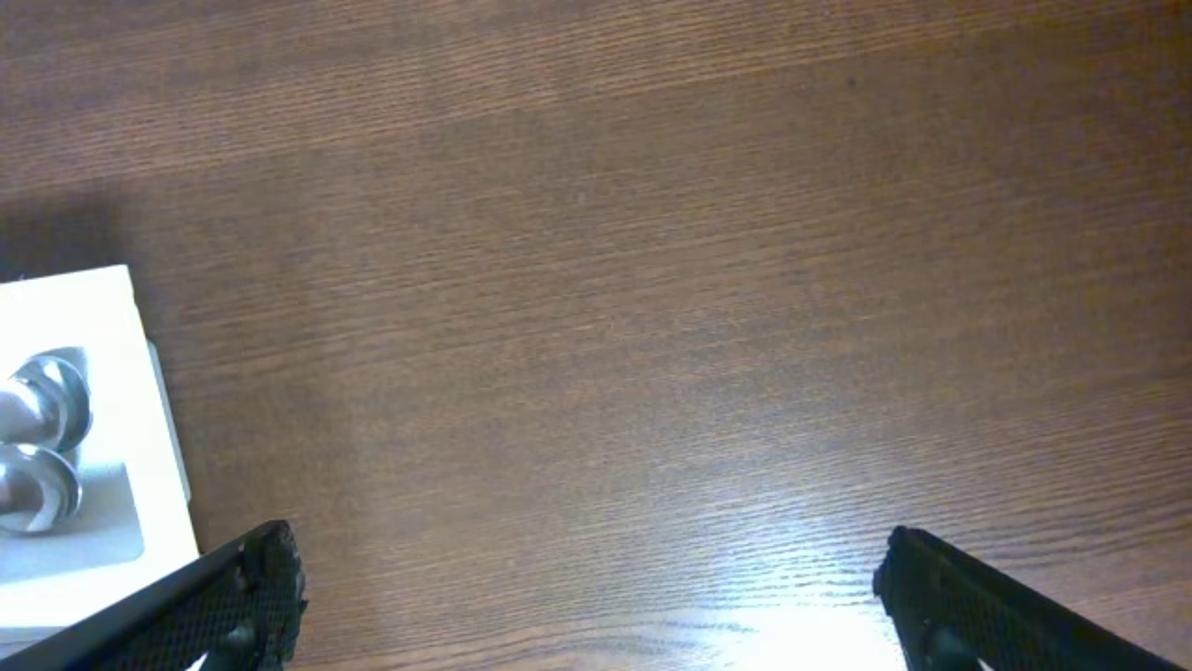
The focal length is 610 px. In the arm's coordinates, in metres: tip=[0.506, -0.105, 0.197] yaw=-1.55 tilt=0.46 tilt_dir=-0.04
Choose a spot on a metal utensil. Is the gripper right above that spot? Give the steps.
Metal utensil: pixel (40, 478)
Spot straight below the gripper: (580, 416)
Offset right in the image: about -0.224 m
Offset up in the image: about -0.022 m
Image right, in the arm's axes = (cos(yaw), sin(yaw)) = (cos(-1.55), sin(-1.55)) = (0.021, -1.000)
Image up, in the arm's axes = (-sin(yaw), cos(yaw)) = (1.000, 0.021)
Move = offset right * image right + offset up * image up = -0.224 * (0.021, -1.000) + (-0.022) * (1.000, 0.021) = (-0.027, 0.224) m
New position = tip + move = (0.506, -0.105) + (-0.027, 0.224) = (0.479, 0.119) m
Distance to move = sqrt((-0.027)^2 + 0.224^2) = 0.226 m
Lined up (within 0.02 m)? 0.226 >= 0.02, so no
